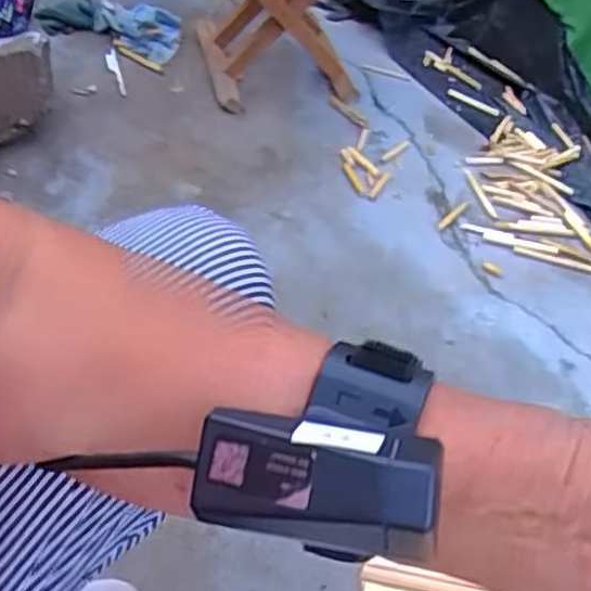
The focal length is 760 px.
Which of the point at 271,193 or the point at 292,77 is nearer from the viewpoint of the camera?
the point at 271,193

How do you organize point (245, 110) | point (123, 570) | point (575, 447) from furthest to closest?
point (245, 110)
point (123, 570)
point (575, 447)

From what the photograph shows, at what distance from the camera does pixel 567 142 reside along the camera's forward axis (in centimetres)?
125.1

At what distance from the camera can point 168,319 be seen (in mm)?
264

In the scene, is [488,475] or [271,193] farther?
[271,193]

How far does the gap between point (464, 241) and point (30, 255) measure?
87.8cm

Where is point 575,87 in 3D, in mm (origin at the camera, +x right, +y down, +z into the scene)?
(472, -355, 1292)

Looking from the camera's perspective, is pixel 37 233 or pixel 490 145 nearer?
pixel 37 233

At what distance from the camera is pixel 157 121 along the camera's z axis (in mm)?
1216

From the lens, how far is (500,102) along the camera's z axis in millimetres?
1320

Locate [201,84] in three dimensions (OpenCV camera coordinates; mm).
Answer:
(-163, -366, 1283)

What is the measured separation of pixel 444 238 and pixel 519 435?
2.797 feet

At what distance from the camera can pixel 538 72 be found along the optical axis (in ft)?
4.543

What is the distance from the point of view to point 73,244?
0.910 feet

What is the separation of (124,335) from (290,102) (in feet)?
3.532

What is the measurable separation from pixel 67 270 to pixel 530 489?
0.169 m

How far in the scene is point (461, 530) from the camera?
252mm

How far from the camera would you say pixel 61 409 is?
0.259 meters

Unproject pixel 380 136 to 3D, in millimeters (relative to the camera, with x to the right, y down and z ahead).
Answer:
(136, -260, 1225)

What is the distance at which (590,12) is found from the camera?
4.022 ft

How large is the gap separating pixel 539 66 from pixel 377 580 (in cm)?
115.5

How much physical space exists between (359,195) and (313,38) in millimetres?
355

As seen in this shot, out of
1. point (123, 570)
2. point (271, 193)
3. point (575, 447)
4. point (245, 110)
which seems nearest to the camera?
point (575, 447)
